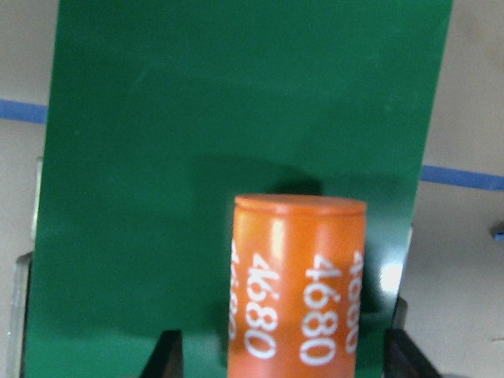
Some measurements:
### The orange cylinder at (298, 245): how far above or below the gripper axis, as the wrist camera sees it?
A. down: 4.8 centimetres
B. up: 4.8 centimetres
B

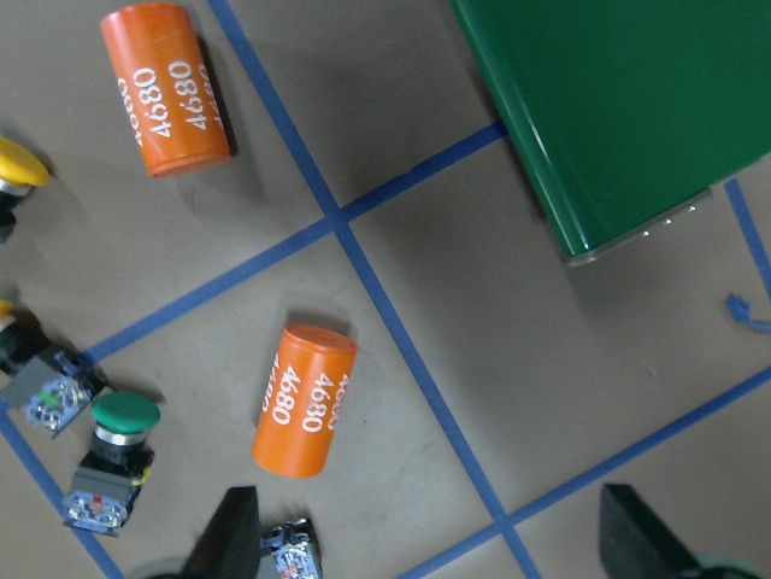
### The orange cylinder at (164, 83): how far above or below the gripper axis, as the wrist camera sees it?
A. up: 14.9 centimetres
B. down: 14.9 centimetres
A

